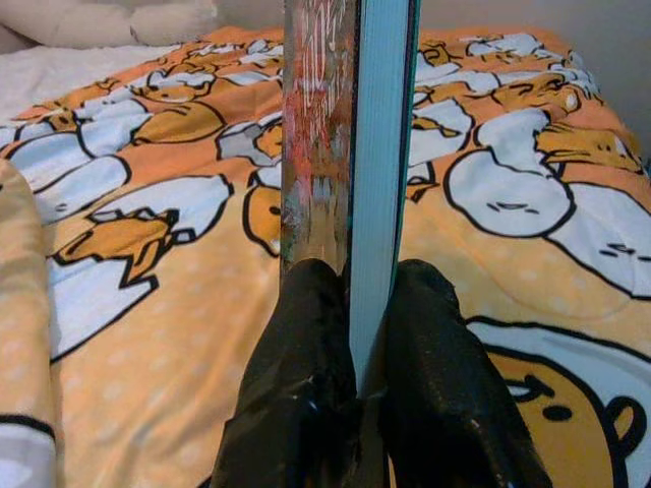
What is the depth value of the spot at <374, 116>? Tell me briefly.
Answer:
In camera coordinates, the spot at <374, 116> has a depth of 0.071 metres.
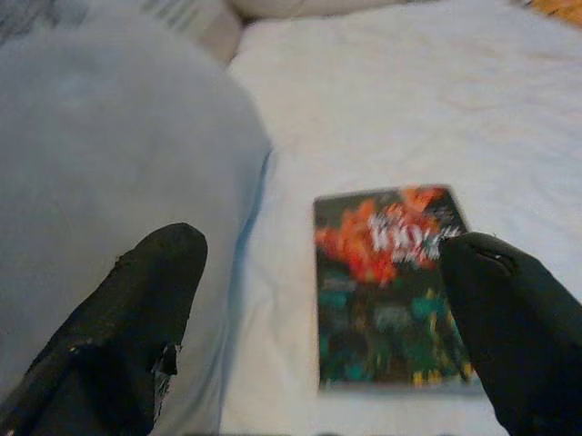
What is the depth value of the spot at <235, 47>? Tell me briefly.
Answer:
In camera coordinates, the spot at <235, 47> has a depth of 0.870 metres.
